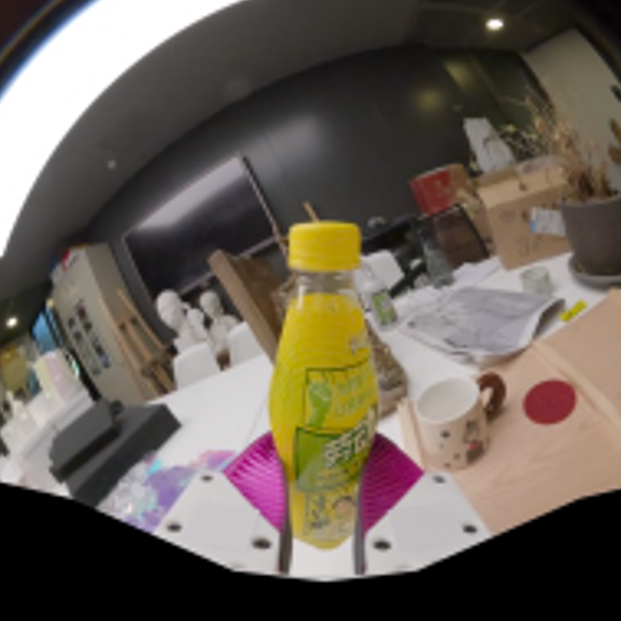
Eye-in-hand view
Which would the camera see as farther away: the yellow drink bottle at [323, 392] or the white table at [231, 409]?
the white table
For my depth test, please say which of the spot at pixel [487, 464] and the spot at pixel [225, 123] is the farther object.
the spot at pixel [225, 123]
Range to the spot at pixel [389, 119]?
about 211 cm
